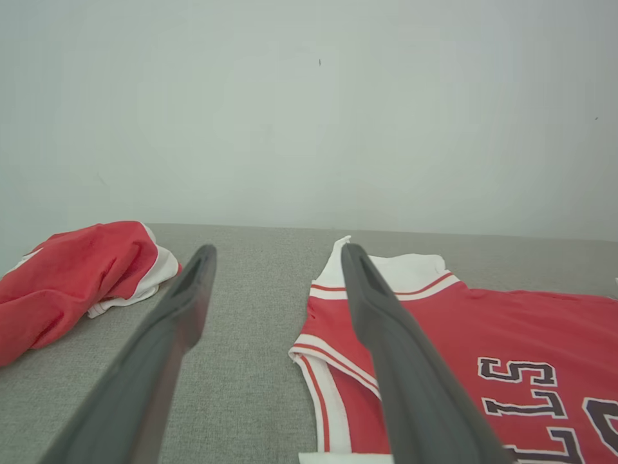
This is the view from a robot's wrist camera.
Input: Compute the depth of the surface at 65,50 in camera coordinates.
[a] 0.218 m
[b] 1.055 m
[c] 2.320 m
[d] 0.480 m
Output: [d] 0.480 m
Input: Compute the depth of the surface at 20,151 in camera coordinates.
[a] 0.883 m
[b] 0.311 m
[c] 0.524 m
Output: [c] 0.524 m
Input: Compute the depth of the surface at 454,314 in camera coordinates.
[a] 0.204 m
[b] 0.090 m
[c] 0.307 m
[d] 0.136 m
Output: [c] 0.307 m
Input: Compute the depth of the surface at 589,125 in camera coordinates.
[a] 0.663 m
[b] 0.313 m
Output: [a] 0.663 m
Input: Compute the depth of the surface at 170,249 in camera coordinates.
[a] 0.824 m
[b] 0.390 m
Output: [b] 0.390 m
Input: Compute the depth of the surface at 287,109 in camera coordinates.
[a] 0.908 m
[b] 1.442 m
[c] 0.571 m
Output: [c] 0.571 m
